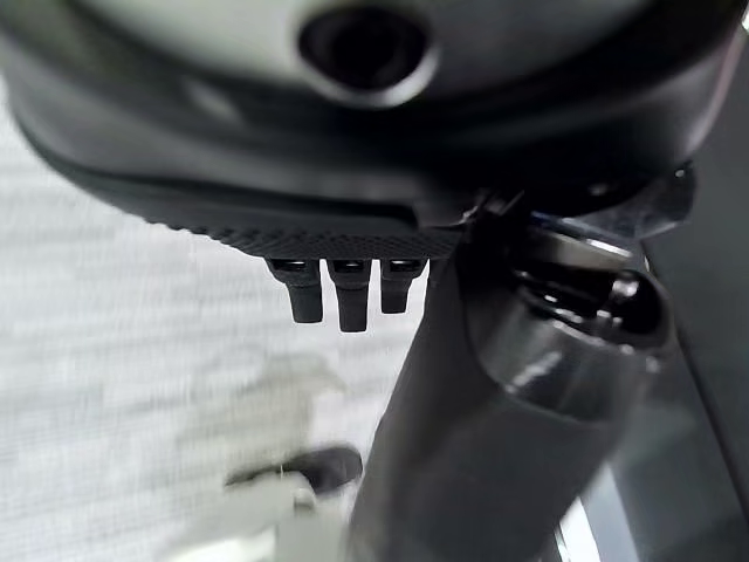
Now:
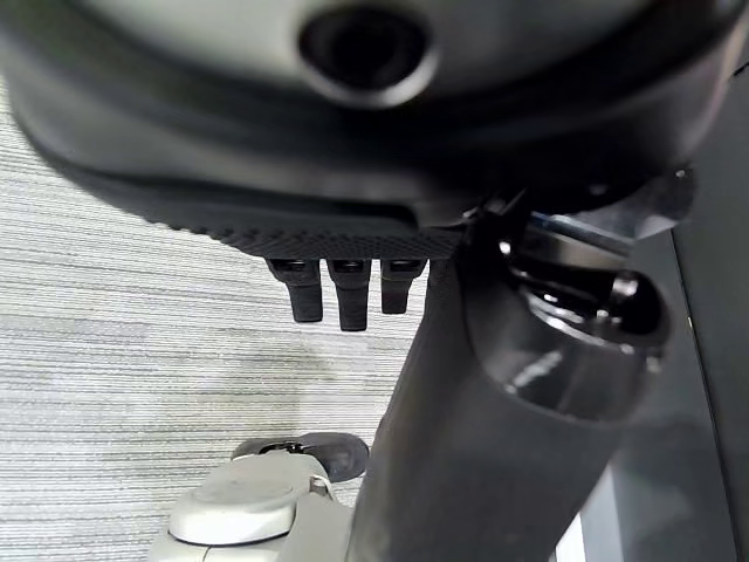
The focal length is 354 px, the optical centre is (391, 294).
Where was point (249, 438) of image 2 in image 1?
[242, 466]
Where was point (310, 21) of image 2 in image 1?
on the gripper
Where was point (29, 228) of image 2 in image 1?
out of view
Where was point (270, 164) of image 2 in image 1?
on the gripper
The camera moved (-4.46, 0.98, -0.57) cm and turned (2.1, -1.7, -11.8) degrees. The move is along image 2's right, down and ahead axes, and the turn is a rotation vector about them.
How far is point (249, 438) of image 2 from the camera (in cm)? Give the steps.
In image 1: (242, 466)
Lens distortion: small
With the camera's turn undone = (242, 466) rotated by (-2.1, 1.7, 11.8) degrees = (218, 446)
Disparity in x = 218 - 249 = -31 px
Pixels from centre = 218 - 391 = -173 px
Depth = (focal length * move right - pixels from centre * move ahead) / disparity = (354 * (-4.46) - (-173) * (-0.57)) / (-31) = (-1578.84 - 98.61) / (-31) = -1677.45 / (-31) = 54.1 cm
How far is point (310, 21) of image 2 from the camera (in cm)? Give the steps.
In image 1: it moves with the camera, so can't triangulate
Depth ~ 4.2 cm
